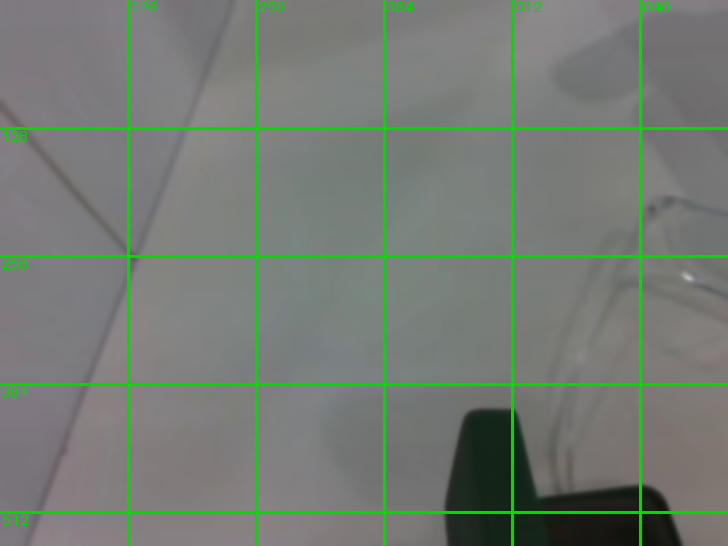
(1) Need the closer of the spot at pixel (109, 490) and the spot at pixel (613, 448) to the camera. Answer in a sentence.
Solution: The closer one is the spot at pixel (613, 448).
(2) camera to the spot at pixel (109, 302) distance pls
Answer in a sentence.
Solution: The spot at pixel (109, 302) sits about 45.8 centimeters away.
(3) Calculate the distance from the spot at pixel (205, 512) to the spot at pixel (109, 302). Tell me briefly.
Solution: Approximately 16.8 centimeters.
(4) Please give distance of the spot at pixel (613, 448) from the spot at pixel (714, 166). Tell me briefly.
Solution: 18.5 centimeters or so.
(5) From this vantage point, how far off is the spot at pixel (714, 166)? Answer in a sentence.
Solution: The spot at pixel (714, 166) sits about 39.8 centimeters away.
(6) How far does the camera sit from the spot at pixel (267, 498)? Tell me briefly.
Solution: Approximately 35.0 centimeters.
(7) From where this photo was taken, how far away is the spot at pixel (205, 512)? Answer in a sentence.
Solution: It's roughly 35.7 centimeters from the lens.
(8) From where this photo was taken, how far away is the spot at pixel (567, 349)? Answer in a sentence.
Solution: The depth is 35.1 centimeters.
